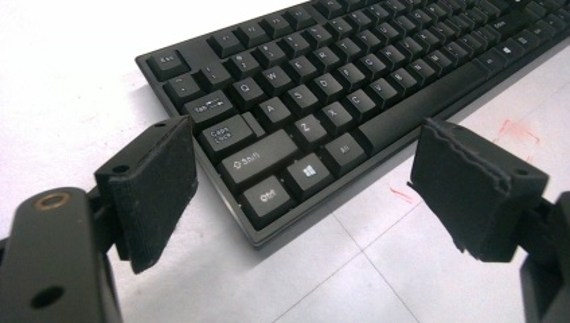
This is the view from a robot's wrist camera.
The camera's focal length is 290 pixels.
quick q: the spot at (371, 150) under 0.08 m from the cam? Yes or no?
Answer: No
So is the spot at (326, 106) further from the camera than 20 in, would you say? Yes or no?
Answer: No
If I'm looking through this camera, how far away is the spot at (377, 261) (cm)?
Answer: 14.1 cm
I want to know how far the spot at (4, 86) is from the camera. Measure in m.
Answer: 0.162 m
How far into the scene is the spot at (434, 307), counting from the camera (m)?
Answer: 0.134 m
